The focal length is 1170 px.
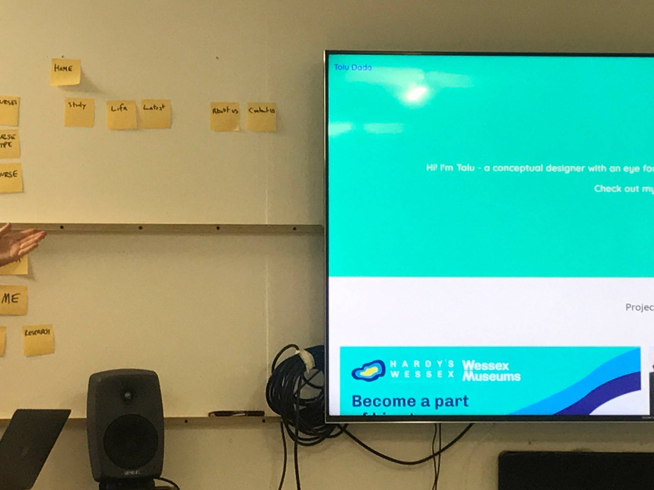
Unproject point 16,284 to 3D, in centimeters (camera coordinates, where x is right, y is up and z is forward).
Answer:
(-96, -12, 362)

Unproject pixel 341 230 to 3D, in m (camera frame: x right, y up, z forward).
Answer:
(0.05, 0.04, 3.56)

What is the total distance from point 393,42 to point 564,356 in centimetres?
115

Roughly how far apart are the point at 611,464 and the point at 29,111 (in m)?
2.14

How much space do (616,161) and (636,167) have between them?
66mm

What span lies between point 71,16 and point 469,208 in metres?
1.39

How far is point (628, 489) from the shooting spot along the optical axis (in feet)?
12.0

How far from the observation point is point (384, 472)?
3664 mm

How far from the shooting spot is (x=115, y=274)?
3.65m

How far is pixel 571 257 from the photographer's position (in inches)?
142

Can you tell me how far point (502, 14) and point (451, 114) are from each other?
0.45m

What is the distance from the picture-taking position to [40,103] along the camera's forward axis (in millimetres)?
3679

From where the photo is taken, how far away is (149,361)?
11.9 ft

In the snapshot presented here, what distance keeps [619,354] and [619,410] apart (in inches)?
6.8

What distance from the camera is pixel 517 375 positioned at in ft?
11.7

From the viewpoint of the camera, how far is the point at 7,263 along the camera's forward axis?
11.3ft

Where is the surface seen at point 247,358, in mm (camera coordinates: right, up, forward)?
(-250, -358, 3659)

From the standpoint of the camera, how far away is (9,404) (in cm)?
357
